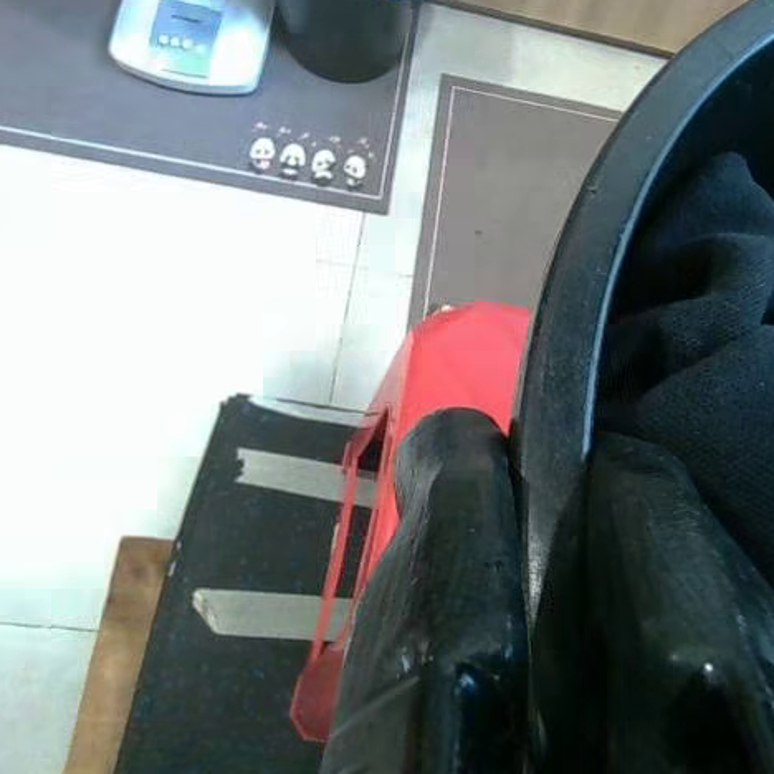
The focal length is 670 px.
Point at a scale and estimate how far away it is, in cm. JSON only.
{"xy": [194, 37], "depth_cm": 103.6}
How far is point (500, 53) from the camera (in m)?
1.15
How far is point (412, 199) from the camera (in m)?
1.03
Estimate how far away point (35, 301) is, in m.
0.87
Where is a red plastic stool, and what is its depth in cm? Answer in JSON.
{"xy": [462, 359], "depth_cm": 43.7}
